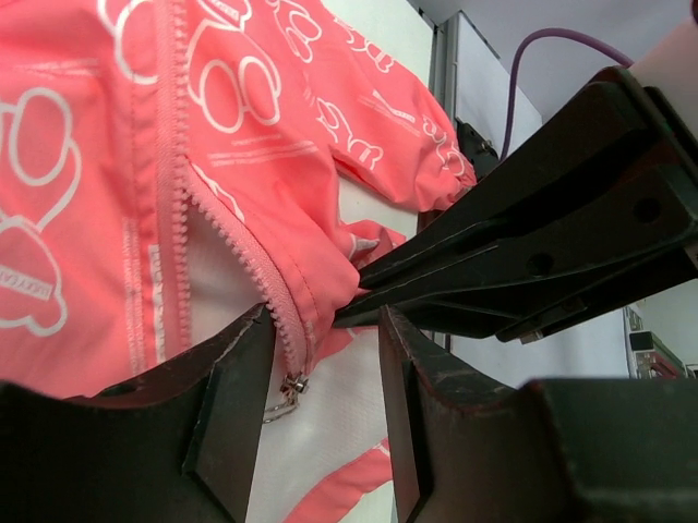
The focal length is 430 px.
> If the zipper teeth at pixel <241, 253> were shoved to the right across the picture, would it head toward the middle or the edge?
The middle.
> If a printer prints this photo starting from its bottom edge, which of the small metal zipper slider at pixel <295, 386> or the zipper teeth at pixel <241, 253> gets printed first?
The small metal zipper slider.
